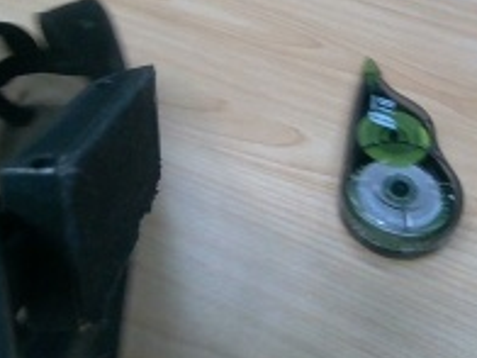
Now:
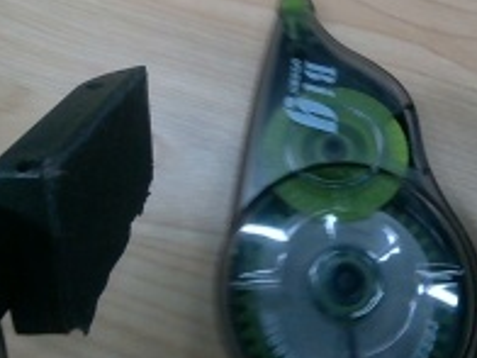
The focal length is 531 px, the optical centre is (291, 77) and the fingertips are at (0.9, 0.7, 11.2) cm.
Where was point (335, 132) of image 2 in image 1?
[394, 129]
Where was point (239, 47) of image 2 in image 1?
[338, 91]
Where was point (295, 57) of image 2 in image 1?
[373, 94]
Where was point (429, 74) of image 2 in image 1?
[439, 113]
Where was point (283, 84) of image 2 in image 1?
[367, 105]
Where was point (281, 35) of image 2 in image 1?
[364, 84]
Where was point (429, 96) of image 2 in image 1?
[439, 124]
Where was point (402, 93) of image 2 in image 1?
[427, 116]
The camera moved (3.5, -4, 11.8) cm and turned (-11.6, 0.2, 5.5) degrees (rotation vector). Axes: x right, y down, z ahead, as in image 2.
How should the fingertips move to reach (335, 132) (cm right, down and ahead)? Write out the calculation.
Same point in image 1: (394, 129)
Lens distortion: small
Without the rotation = (394, 129) rotated by (11.6, -0.2, -5.5) degrees = (392, 11)
Parallax in y = 11 − 132 = -121 px
Pixels from centre = 11 − 77 = -66 px
Depth = (focal length × move down − pixels from centre × move ahead) / parallax = (531 × (-4) − (-66) × 11.8) / (-121) = (-2124 − (-778.8)) / (-121) = -1345.2 / (-121) = 11.1 cm
Right of the camera = (x − centre x) × depth / focal length = (335 − 291) × 11.1 / 531 = 0.9 cm
Down from the camera = (y − centre y) × depth / focal length = (132 − 77) × 11.1 / 531 = 1.1 cm
From the fingertips = (right, down, depth) − fingertips = (0.9, 1.1, 11.1) − (0.9, 0.7, 11.2) = (0.0, 0.4, -0.1) cm
Is that point where the fingertips would close? yes
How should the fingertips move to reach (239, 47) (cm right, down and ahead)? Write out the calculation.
Same point in image 1: (338, 91)
Lens distortion: small
Without the rotation = (338, 91) rotated by (11.6, -0.2, -5.5) degrees = (333, -22)
Parallax in x = 333 − 239 = 94 px
Pixels from centre = 333 − 291 = 42 px
Depth = (focal length × move right − pixels from centre × move ahead) / parallax = (531 × 3.5 − 42 × 11.8) / 94 = (1858.5 − 495.6) / 94 = 1362.9 / 94 = 14.5 cm
Right of the camera = (x − centre x) × depth / focal length = (239 − 291) × 14.5 / 531 = -1.4 cm
Down from the camera = (y − centre y) × depth / focal length = (47 − 77) × 14.5 / 531 = -0.8 cm
From the fingertips = (right, down, depth) − fingertips = (-1.4, -0.8, 14.5) − (0.9, 0.7, 11.2) = (-2.3, -1.5, 3.3) cm
Is that point where the fingertips would close? no
